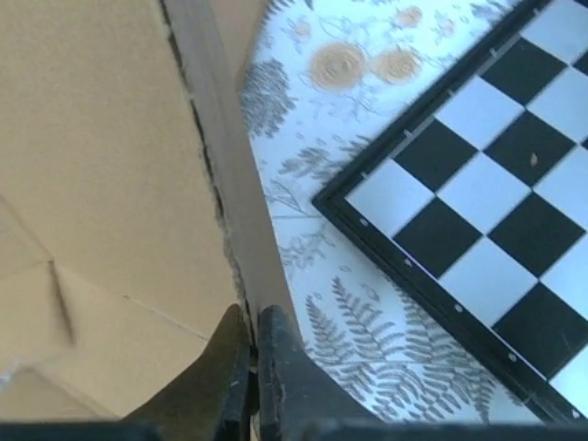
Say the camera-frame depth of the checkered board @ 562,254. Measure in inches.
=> 12.2 inches
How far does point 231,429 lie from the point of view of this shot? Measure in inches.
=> 2.9 inches
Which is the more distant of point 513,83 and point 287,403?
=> point 513,83
